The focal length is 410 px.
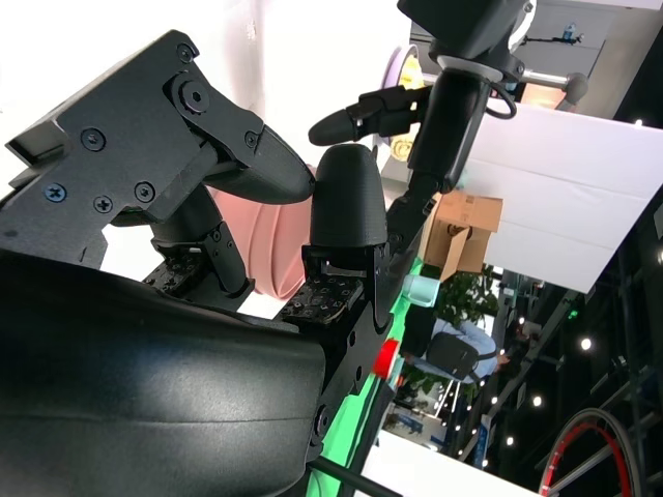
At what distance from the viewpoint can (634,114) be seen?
3.719m

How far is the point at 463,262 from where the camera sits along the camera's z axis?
2154 millimetres

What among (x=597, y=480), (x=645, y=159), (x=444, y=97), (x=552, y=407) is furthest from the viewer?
(x=552, y=407)

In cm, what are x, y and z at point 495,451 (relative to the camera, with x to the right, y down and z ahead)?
(195.6, 243.5, 490.4)

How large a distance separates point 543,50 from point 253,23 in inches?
157.50

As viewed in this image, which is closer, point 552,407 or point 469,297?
point 469,297

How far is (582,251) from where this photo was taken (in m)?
2.221

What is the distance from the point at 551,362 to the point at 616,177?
3834 millimetres

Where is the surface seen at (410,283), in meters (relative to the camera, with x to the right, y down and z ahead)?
(0.207, 0.086, 1.106)

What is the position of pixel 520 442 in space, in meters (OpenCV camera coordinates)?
(2.244, 2.309, 4.872)

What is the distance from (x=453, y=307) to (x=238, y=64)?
147.12 inches

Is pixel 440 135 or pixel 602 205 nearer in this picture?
pixel 440 135

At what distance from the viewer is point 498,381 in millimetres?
5312

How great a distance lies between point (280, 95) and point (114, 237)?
227 millimetres

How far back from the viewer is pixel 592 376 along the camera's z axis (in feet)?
14.475

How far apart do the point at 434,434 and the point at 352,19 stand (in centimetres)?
514.5

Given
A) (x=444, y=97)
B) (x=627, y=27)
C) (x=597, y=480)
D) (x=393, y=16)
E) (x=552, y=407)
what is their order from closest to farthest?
(x=444, y=97) → (x=393, y=16) → (x=627, y=27) → (x=597, y=480) → (x=552, y=407)

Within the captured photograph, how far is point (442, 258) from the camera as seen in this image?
6.883 ft

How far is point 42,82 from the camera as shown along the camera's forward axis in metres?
0.186

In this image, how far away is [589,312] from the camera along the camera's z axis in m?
4.421

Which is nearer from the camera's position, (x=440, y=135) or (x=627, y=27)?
(x=440, y=135)

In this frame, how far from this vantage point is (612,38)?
3411 millimetres

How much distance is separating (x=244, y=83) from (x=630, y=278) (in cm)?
475.0
